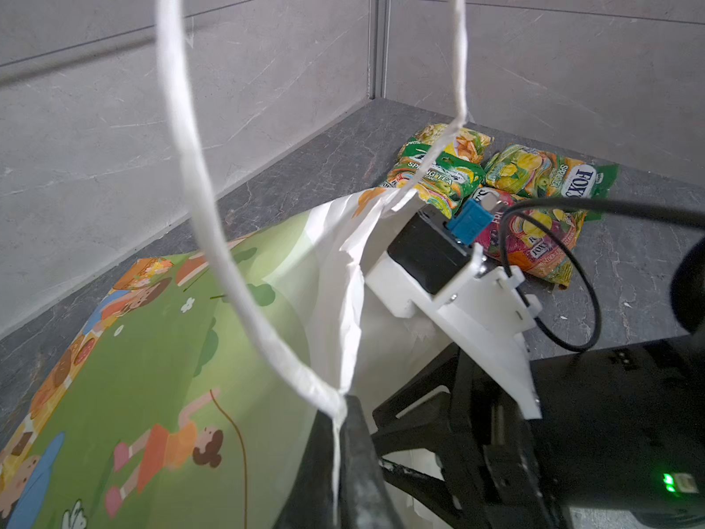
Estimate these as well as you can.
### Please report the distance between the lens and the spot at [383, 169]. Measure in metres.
0.534 m

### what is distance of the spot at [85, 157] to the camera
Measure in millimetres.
350 mm

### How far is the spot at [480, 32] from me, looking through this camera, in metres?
0.583 m

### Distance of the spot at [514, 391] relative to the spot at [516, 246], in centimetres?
28.8 cm

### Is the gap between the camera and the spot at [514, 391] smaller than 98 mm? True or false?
False

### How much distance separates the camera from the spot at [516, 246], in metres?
0.377 m

